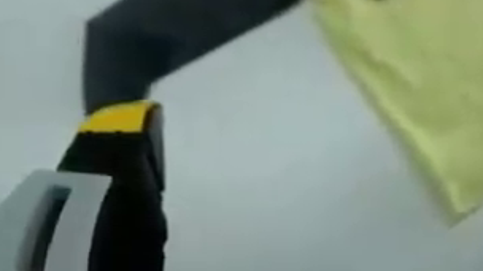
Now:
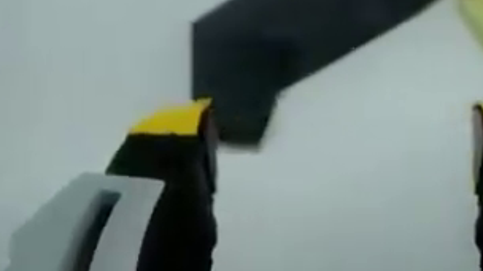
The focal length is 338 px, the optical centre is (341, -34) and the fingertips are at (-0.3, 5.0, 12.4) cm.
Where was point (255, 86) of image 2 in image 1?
[137, 83]
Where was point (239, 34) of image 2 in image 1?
[124, 33]
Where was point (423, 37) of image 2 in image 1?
[278, 40]
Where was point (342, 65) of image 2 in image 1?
[204, 64]
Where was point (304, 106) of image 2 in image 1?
[171, 100]
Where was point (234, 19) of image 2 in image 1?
[121, 19]
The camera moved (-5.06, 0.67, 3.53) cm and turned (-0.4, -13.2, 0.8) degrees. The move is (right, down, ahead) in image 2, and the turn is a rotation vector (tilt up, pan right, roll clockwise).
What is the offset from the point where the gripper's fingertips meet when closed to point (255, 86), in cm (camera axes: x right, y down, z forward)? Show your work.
In image 1: (137, 83)
Lens distortion: too large to triangulate
Estimated depth ≈ 21.9 cm
Right of the camera ≈ -6.0 cm
Down from the camera ≈ 8.3 cm
Offset = (right, down, depth) - fingertips = (-6.0, 8.3, 21.9) - (-0.3, 5.0, 12.4) = (-5.7, 3.3, 9.5) cm
Would closing now pinch that exact spot? no
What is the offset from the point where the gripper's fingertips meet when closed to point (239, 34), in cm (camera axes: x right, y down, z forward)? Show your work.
In image 1: (124, 33)
Lens distortion: too large to triangulate
Estimated depth ≈ 25.6 cm
Right of the camera ≈ -8.2 cm
Down from the camera ≈ 5.4 cm
Offset = (right, down, depth) - fingertips = (-8.2, 5.4, 25.6) - (-0.3, 5.0, 12.4) = (-7.9, 0.4, 13.2) cm
Would closing now pinch that exact spot? no
